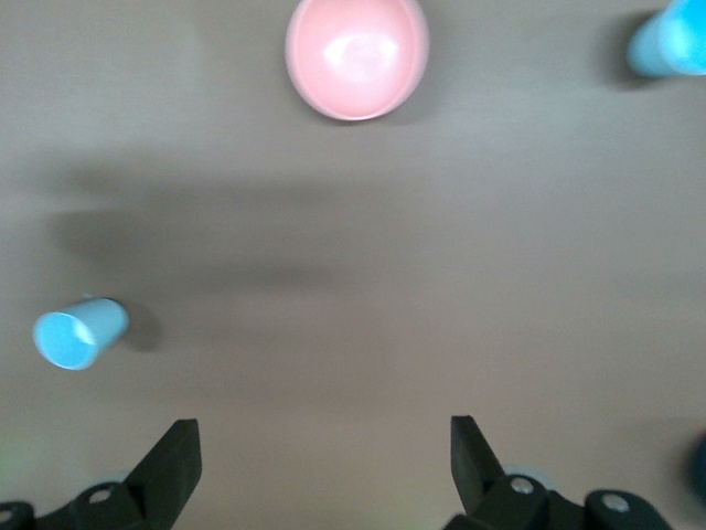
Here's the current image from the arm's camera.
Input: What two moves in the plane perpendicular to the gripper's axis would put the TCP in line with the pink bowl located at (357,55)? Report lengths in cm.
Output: Shift 1.6 cm to the right and 25.4 cm up.
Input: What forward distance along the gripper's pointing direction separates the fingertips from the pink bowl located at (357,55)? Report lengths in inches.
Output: Looks like 13.1 in.
